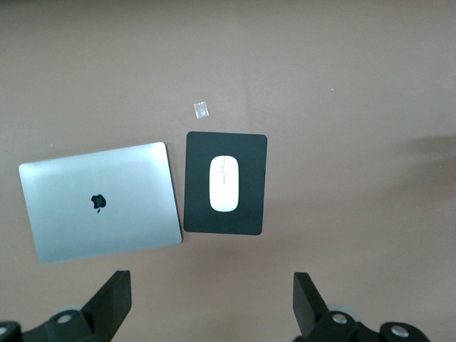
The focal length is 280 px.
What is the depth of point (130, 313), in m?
0.591
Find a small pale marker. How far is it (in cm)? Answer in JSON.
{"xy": [202, 110], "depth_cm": 55.0}
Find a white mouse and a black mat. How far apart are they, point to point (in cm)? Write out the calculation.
White mouse: at (223, 182), depth ≈ 56.2 cm
Black mat: at (246, 149), depth ≈ 55.7 cm
Difference across the image ≈ 8.0 cm
Depth difference = 56.2 - 55.7 = 0.5 cm
Total distance = √(difference across the image² + depth difference²) = √(8.0² + 0.5²) = 8.0 cm
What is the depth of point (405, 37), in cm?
53.3
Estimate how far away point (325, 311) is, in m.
0.113
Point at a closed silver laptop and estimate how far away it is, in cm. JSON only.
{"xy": [99, 200], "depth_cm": 55.9}
